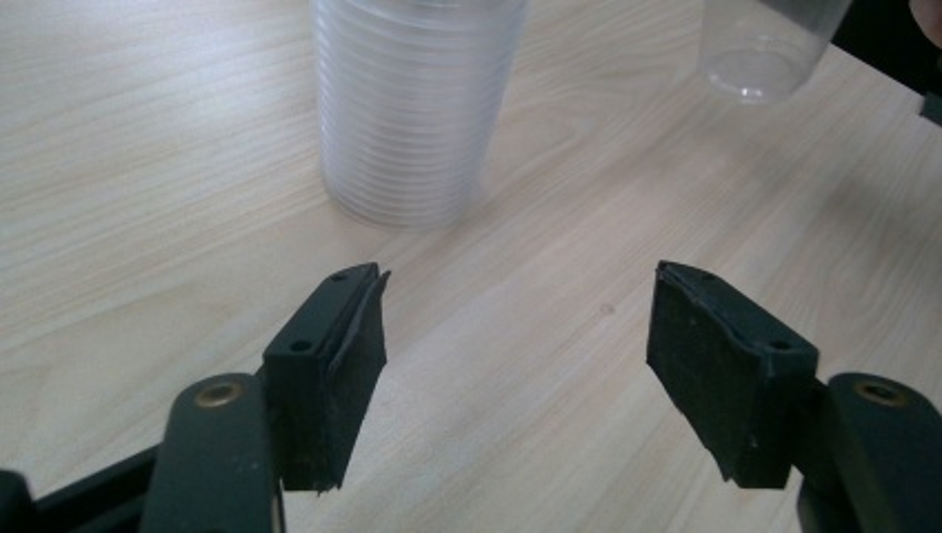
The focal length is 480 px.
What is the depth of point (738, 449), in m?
0.07
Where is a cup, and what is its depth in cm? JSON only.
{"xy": [414, 54], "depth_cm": 14.1}
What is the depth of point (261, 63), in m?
0.25
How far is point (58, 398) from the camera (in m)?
0.14
